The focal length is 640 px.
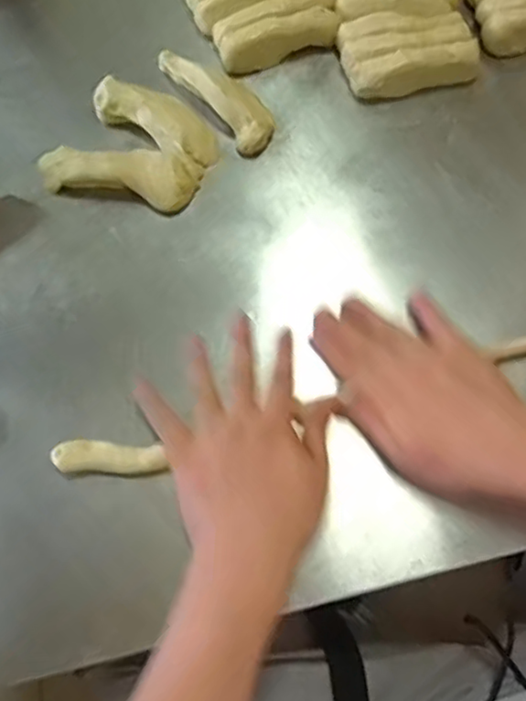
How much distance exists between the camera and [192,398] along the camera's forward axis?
487 millimetres

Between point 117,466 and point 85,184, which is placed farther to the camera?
point 85,184

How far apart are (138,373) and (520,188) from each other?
376 mm

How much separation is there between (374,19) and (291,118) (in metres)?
0.13

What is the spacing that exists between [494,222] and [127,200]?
322 millimetres

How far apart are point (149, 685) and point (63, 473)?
16.0 centimetres

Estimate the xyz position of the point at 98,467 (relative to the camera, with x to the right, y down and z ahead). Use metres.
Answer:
(-0.116, 0.082, 0.475)

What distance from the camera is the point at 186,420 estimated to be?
47.8 cm

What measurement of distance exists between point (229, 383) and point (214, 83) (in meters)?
0.28

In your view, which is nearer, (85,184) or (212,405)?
(212,405)

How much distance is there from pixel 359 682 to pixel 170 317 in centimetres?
32.9

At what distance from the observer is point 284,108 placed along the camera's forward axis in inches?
22.87

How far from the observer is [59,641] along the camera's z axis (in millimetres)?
461

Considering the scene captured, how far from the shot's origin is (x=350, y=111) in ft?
1.88

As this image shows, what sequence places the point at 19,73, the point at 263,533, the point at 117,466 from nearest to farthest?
the point at 263,533 → the point at 117,466 → the point at 19,73

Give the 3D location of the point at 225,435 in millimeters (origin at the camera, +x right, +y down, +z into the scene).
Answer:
(-25, 59, 458)

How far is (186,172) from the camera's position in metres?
0.56

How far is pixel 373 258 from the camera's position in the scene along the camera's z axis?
1.791 ft

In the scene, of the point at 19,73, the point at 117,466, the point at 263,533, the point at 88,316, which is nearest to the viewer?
the point at 263,533

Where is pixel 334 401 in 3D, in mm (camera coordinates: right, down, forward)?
(55, 37, 482)

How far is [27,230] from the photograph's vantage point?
56.0cm

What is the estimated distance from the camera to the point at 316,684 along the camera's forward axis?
0.53 meters
